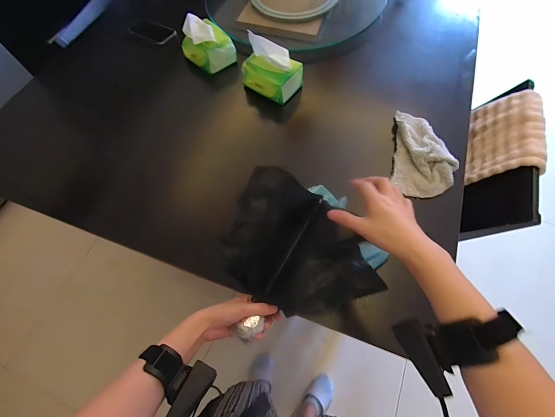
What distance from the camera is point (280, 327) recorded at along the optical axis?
122.6 cm

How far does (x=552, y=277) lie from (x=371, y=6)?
1.577 m

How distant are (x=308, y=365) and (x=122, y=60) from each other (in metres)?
1.540

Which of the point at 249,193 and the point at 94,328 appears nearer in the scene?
the point at 249,193

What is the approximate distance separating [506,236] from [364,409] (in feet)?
3.894

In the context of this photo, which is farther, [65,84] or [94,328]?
[94,328]

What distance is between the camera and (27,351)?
1287mm

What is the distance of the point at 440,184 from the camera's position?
0.591 metres

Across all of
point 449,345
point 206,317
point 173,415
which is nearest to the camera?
point 449,345

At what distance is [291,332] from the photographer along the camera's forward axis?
1.211 meters

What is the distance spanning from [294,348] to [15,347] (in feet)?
4.276

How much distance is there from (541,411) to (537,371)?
0.027 meters

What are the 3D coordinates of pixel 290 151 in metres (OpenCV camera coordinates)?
(0.086, -0.386, 1.859)

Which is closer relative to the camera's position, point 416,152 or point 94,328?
point 416,152

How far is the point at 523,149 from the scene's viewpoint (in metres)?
0.635

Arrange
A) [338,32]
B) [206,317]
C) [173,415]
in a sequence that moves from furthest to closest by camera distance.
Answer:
[338,32] > [206,317] > [173,415]

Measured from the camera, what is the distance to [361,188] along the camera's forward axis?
366mm

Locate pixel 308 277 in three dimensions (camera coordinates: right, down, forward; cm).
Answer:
(4.4, 9.8, 38.1)

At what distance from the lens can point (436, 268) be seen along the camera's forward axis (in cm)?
26.7

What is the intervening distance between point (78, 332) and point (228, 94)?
59.41 inches

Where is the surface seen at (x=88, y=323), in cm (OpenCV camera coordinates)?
(-100.4, 61.2, 143.1)

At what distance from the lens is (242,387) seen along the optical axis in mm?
663

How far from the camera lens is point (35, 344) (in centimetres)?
129.1
